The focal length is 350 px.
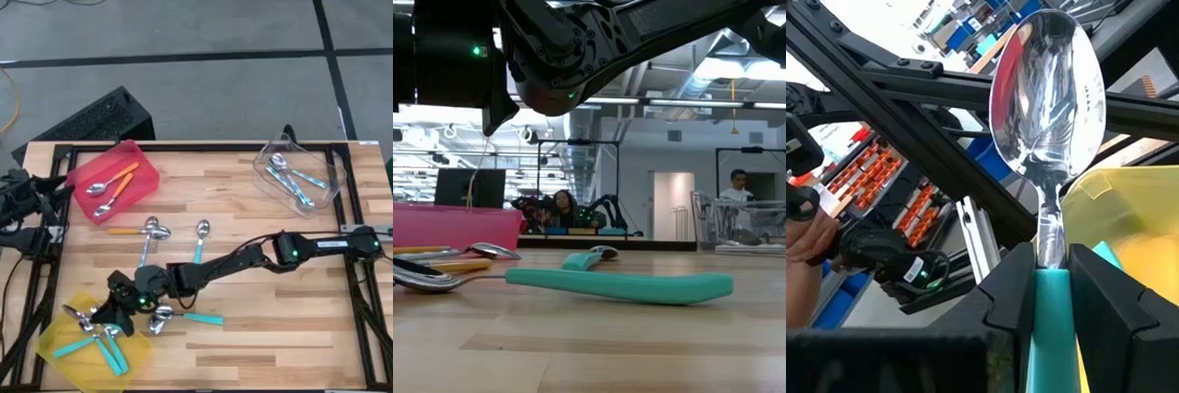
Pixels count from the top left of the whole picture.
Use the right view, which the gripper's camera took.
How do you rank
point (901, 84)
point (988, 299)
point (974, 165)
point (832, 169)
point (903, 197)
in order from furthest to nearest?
1. point (832, 169)
2. point (903, 197)
3. point (974, 165)
4. point (901, 84)
5. point (988, 299)

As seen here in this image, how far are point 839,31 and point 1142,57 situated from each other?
0.439 meters

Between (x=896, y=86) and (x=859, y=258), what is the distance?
265 millimetres

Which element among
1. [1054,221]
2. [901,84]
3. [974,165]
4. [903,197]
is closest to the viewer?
[1054,221]

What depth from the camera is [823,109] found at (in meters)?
0.507

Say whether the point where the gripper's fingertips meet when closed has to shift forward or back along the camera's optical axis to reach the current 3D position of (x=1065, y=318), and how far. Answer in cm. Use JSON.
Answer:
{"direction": "back", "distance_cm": 1.9}

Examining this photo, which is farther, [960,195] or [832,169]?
[832,169]

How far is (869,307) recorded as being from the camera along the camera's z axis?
2672mm

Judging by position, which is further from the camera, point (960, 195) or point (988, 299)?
point (960, 195)

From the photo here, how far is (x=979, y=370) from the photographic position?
0.115ft

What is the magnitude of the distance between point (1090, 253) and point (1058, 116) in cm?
4.5

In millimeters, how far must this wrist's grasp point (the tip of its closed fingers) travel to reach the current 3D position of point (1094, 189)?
174

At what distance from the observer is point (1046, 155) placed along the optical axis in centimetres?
11.0

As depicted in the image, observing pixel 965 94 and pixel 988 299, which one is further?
pixel 965 94

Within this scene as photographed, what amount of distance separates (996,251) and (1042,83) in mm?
218

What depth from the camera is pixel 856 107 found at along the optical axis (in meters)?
0.295

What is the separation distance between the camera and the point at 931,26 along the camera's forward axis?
3808 mm

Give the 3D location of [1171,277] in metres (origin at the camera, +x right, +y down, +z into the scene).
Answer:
(0.125, 0.054, 0.221)

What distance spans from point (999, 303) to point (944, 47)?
4.076 m

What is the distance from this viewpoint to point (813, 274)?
525 mm

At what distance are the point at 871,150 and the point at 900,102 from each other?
118.97 inches

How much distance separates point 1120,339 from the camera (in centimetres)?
6.2

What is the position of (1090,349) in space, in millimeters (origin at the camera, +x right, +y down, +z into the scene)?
(25, 36, 80)

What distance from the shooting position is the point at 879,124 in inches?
11.76

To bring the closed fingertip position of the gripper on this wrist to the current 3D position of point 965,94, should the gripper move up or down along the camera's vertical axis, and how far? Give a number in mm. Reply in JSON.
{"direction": "up", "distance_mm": 91}

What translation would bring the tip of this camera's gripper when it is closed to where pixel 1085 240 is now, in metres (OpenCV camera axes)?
(0.060, 0.016, 0.164)

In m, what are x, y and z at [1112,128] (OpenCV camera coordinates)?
(0.088, -0.046, 0.229)
